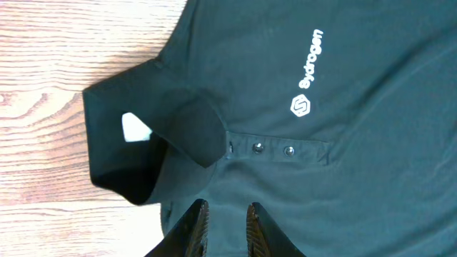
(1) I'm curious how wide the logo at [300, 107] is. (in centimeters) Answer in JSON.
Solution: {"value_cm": 2.3}
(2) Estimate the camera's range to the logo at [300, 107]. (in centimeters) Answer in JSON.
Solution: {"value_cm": 27.2}
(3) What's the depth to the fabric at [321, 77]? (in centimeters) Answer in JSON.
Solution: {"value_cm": 26.6}
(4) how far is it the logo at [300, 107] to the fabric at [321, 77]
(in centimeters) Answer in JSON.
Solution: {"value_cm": 4.1}
